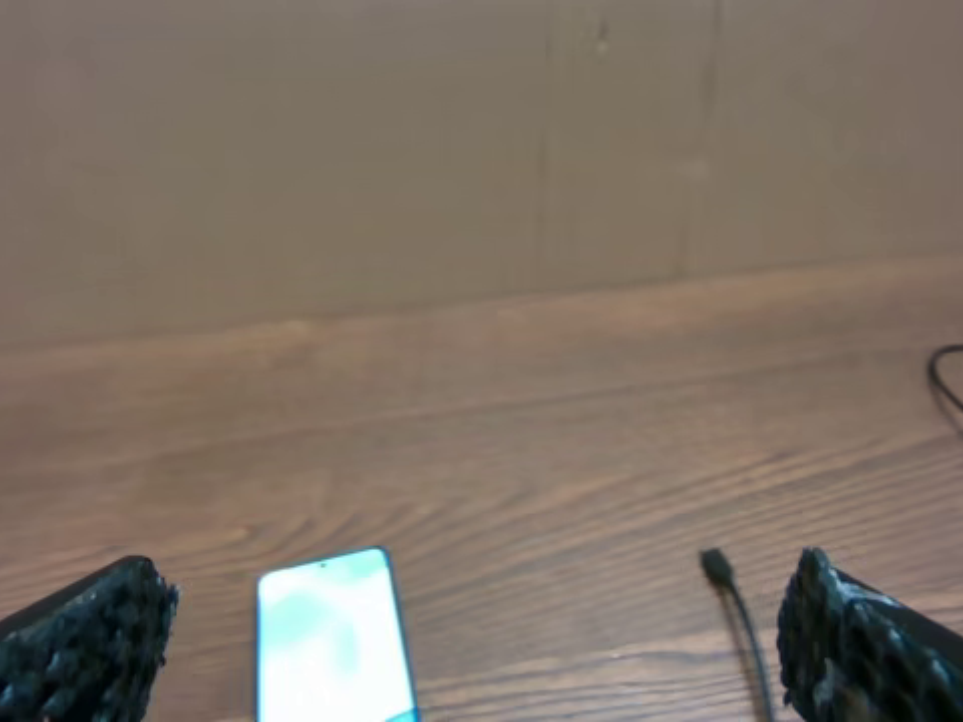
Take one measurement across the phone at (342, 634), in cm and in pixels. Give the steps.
Actual size ≈ 7.7 cm
Opposite edges: (257, 634), (402, 634)
Apparent size = 402 − 257 = 145 px
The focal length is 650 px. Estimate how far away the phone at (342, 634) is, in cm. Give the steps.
Distance from the camera = focal length × actual size ÷ apparent size = 650 × 7.7 ÷ 145 = 34.5 cm
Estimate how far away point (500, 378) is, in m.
0.533
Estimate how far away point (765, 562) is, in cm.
38.0
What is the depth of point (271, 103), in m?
0.517
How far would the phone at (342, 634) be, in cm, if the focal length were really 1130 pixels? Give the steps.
Distance from the camera = focal length × actual size ÷ apparent size = 1130 × 7.7 ÷ 145 = 60.0 cm
